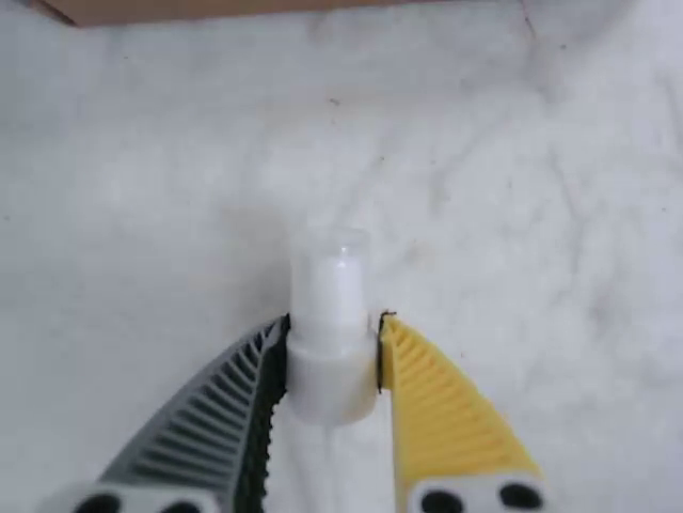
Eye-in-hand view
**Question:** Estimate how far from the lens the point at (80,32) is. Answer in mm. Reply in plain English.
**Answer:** From the viewpoint of this photo, the point at (80,32) is 155 mm away.

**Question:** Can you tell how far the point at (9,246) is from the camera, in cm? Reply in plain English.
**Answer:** From where the picture was taken, the point at (9,246) is about 15.7 cm away.

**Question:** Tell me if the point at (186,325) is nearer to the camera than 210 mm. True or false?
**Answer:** True

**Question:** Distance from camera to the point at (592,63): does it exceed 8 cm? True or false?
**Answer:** True

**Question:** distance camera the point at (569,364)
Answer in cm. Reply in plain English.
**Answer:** Relative to the camera, the point at (569,364) sits at a depth of 17.2 cm.

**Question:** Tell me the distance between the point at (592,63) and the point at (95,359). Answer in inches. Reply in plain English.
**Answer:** As the crow flies, the point at (592,63) to the point at (95,359) is 7.7 in.

